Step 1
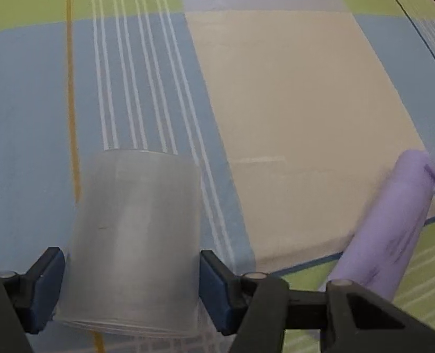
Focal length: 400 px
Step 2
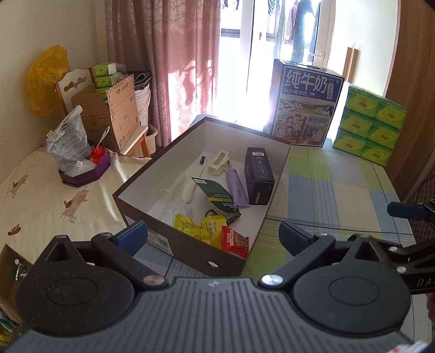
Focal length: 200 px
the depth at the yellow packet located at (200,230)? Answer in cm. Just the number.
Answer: 38.7
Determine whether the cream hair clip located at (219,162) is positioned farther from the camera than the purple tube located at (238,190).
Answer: yes
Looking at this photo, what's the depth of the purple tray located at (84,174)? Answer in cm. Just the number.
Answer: 87.5
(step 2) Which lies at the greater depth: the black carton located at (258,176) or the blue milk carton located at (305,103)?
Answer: blue milk carton
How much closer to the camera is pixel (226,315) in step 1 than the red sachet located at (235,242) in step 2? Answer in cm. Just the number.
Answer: 26.2
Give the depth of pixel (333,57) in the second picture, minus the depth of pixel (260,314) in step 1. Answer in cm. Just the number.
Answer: 98.7
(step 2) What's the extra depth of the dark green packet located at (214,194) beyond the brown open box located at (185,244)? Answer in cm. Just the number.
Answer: 13.8
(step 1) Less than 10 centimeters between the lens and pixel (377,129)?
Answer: no
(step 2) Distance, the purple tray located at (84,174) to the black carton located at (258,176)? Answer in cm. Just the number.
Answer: 86.5
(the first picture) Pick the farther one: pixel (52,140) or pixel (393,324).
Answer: pixel (52,140)
